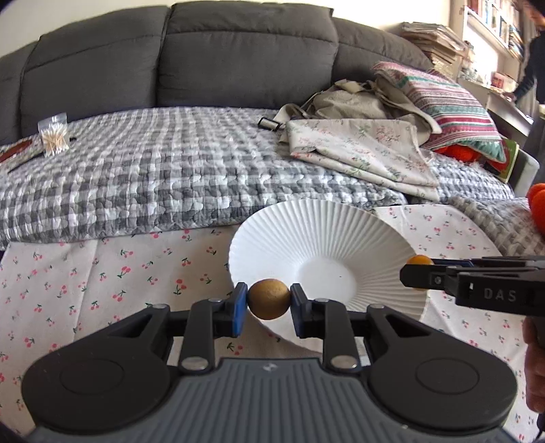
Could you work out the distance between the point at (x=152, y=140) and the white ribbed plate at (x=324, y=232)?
about 338 millimetres
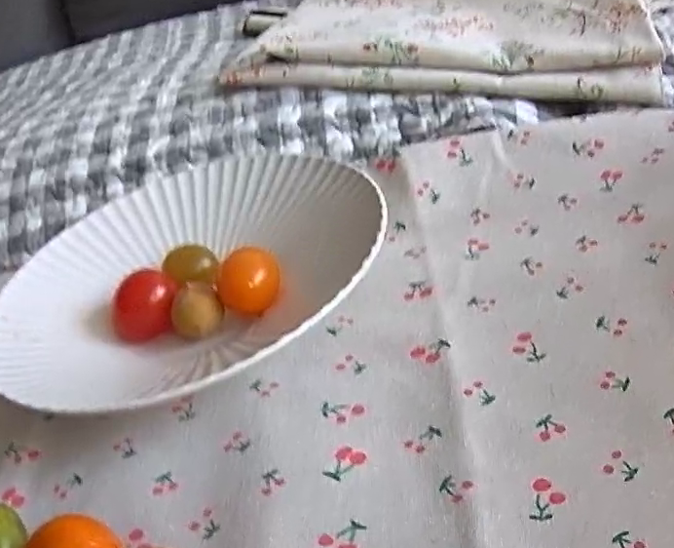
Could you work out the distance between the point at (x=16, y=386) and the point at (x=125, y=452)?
about 60 millimetres
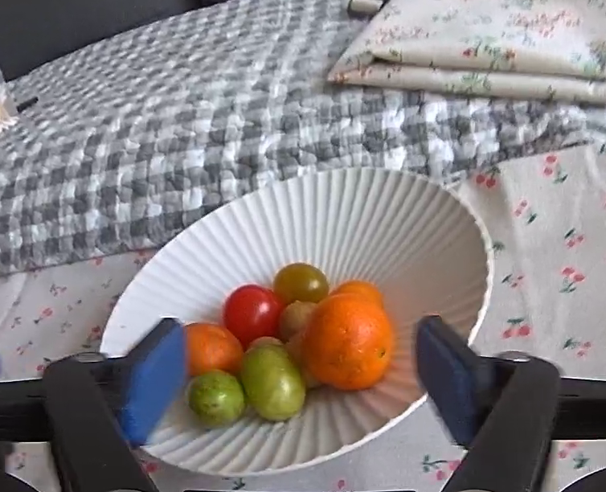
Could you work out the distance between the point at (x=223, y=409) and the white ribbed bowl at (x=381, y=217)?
about 151 millimetres
